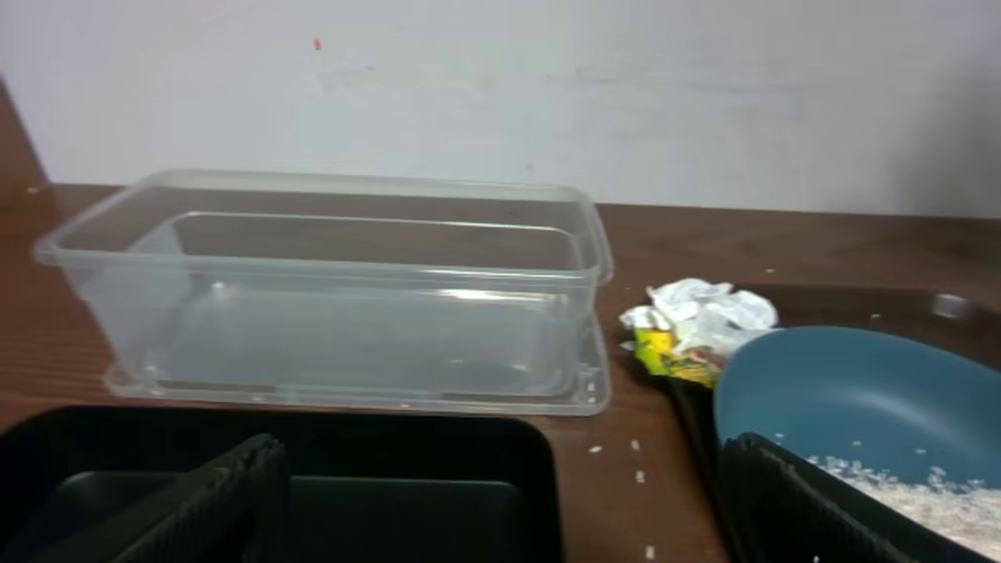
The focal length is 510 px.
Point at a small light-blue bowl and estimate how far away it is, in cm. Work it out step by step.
Position in the image: (856, 396)
Edge pixels: (853, 461), (881, 334)
Size in pixels = √((881 − 853)² + (461 − 334)²) = 130 px
True size ≈ 8.2 cm
Depth = focal length × true size / size in pixels = 510 × 8.2 / 130 = 32.2 cm
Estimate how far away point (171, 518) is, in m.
0.06
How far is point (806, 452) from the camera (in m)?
0.29
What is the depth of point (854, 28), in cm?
52.2
